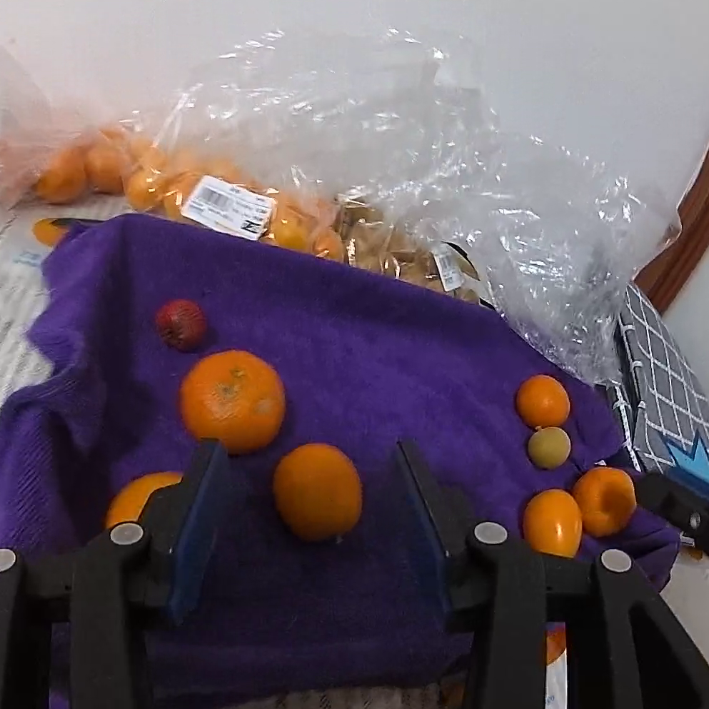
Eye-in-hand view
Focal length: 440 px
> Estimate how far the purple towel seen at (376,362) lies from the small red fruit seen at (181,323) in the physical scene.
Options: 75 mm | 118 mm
118 mm
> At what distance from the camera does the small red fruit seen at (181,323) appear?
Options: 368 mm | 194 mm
194 mm
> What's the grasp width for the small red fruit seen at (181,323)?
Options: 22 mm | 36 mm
22 mm
